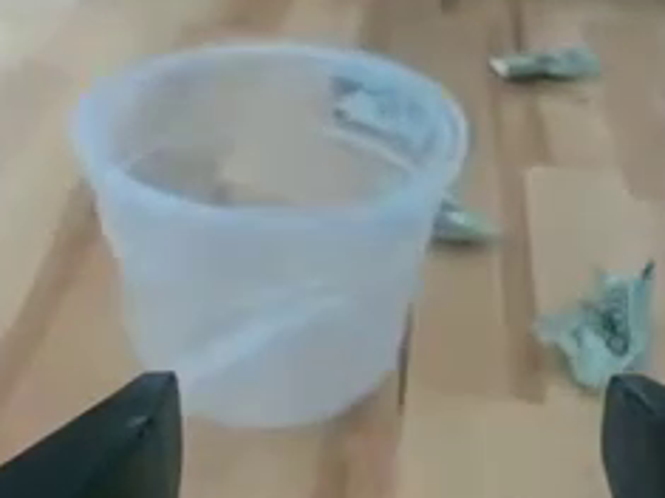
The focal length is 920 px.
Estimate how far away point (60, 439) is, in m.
0.086
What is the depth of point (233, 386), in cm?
25.4
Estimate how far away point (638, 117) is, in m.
0.427
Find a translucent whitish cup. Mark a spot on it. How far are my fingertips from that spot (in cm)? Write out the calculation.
Where the fingertips would meet: pixel (398, 415), depth ≈ 11.0 cm
Translucent whitish cup: pixel (270, 151), depth ≈ 29.6 cm
Forward = object depth − fingertip depth = 29.6 − 11.0 = 18.6 cm
Right of the fingertips ≈ -2.4 cm
Down from the fingertips ≈ -5.2 cm
Distance = √(forward² + right² + down²) = √(18.6² + (-2.4)² + (-5.2)²) = 19.5 cm
